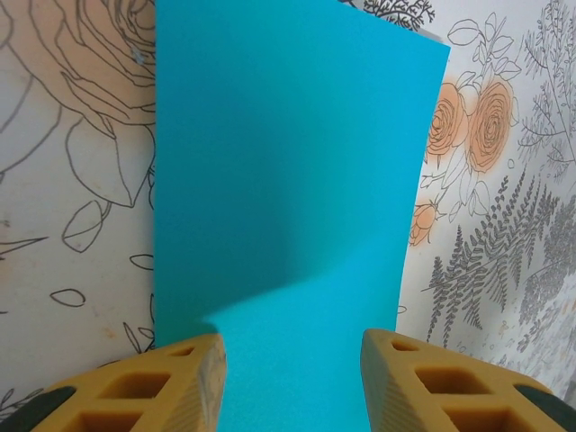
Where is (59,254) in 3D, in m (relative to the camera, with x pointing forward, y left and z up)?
(0.065, 0.042, -0.007)

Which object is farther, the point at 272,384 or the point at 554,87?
the point at 554,87

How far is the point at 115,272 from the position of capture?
7.2cm

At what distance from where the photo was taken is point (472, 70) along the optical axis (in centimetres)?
13.3

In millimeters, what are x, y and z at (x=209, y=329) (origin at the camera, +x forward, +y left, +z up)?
(89, 19, -29)

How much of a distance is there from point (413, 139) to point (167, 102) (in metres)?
0.083

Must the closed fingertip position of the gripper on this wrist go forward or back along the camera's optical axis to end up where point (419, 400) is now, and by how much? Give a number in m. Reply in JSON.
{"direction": "back", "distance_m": 0.035}

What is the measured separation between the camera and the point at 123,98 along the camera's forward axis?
2.54 inches

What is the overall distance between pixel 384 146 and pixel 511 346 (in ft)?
0.819

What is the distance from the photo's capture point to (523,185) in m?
0.196

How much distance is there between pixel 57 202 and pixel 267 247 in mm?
49

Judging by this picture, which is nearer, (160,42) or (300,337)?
(160,42)

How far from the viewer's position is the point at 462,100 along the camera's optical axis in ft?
0.441

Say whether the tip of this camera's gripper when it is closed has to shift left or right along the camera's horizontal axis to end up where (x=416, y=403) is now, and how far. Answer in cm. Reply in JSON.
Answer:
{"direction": "right", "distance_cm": 2.0}

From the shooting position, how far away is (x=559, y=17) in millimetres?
167

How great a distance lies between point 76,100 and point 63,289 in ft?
0.115

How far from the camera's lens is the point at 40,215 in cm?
6.2

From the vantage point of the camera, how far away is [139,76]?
6.5 cm

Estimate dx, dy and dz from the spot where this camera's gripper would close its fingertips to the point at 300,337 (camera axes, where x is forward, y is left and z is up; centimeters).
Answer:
(1.7, -0.3, -0.3)

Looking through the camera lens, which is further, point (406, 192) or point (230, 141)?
point (406, 192)

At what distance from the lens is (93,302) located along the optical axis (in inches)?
2.80

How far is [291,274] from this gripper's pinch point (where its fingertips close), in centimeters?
2.0

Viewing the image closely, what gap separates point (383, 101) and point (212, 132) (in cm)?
5.6

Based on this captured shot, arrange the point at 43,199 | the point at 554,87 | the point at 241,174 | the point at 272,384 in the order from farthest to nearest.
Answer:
the point at 554,87, the point at 272,384, the point at 241,174, the point at 43,199

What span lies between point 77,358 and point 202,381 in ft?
0.085

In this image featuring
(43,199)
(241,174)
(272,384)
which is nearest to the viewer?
(43,199)

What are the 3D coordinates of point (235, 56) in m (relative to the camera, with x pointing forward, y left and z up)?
(0.074, 0.010, 0.034)
